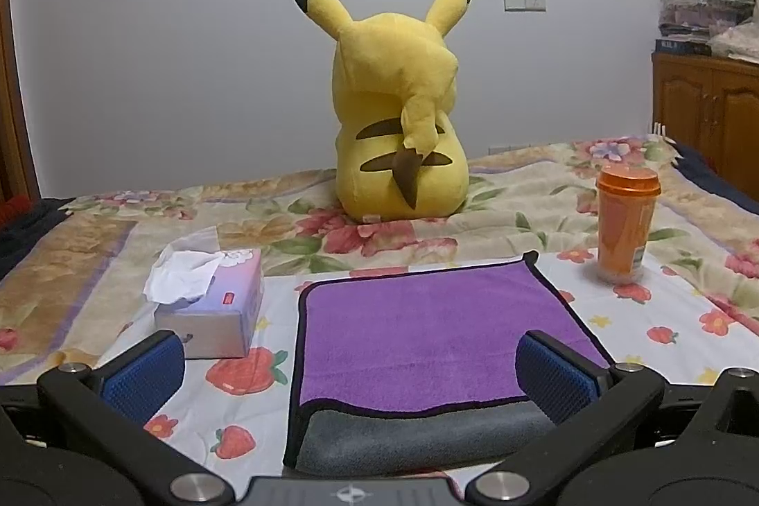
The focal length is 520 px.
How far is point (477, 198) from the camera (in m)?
0.98
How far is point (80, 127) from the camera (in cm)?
180.2
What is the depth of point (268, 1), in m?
1.72
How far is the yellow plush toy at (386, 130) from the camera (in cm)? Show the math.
Actual size ≈ 36.1 cm
Edges: (383, 13), (390, 219)
Apparent size = sqrt((390 - 383)^2 + (219 - 13)^2) = 206 px
Depth = focal length * actual size / apparent size = 520 * 36.1 / 206 = 91.1 cm
